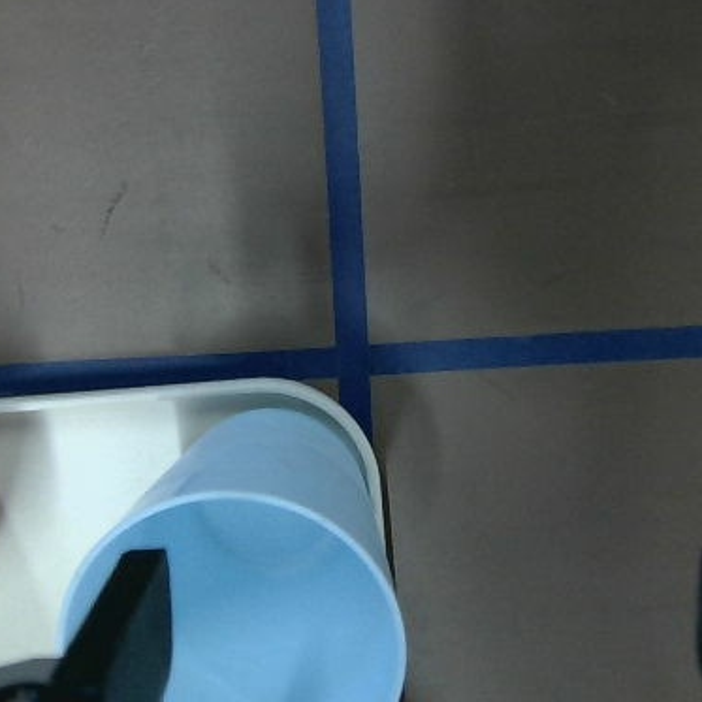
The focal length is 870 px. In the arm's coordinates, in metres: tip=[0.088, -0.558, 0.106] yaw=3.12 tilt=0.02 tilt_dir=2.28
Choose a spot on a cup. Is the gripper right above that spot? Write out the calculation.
Cup: at (285, 608)
Where the gripper would land: (414, 395)
Error right in the picture ≈ -0.040 m
Error up in the picture ≈ -0.059 m
Picture right, in the arm's axes = (cos(yaw), sin(yaw)) = (cos(3.12), sin(3.12)) = (-1.000, 0.022)
Picture up, in the arm's axes = (-sin(yaw), cos(yaw)) = (-0.022, -1.000)
Move = error right × picture right + error up × picture up = -0.040 × (-1.000, 0.022) + (-0.059) × (-0.022, -1.000) = (0.041, 0.058) m
Goal = tip + move = (0.088, -0.558) + (0.041, 0.058) = (0.129, -0.500) m
Distance to move = √(0.041² + 0.058²) = 0.071 m
Lined up (within 0.02 m)? 0.071 ≥ 0.02, so no
